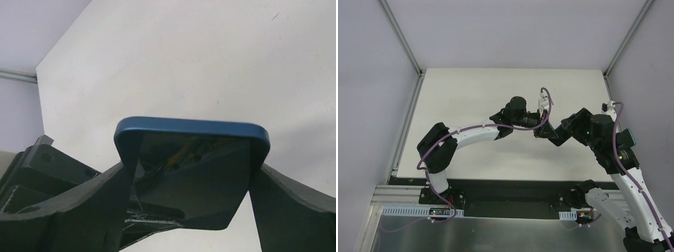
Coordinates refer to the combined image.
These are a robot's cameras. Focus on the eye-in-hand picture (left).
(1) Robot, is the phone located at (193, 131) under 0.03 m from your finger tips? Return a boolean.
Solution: False
